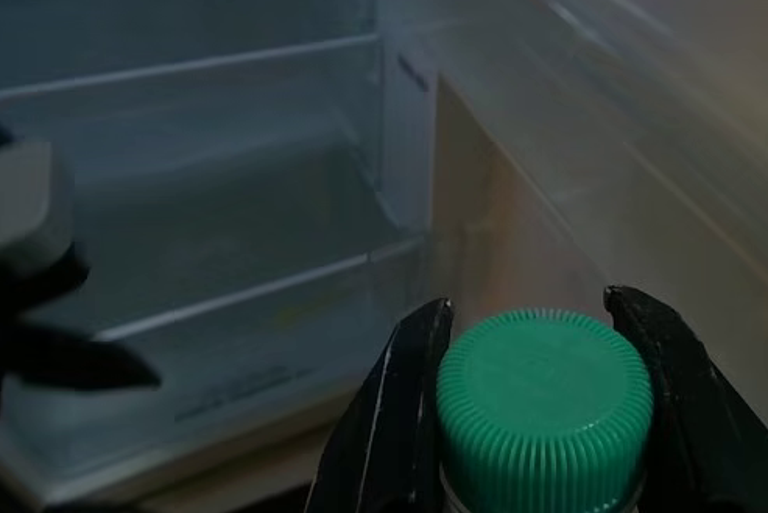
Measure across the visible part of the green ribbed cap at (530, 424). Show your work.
Real size ≈ 2.5 cm
Edge pixels: (441, 424), (650, 424)
Apparent size = 650 - 441 = 209 px
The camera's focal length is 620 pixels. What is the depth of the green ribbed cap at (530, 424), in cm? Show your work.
Distance from the camera = focal length × real size / apparent size = 620 × 2.5 / 209 = 7.4 cm
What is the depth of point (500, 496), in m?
0.071
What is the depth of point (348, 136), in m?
0.722
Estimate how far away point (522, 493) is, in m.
0.070
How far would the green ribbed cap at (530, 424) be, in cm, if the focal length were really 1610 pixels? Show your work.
Distance from the camera = focal length × real size / apparent size = 1610 × 2.5 / 209 = 19.3 cm
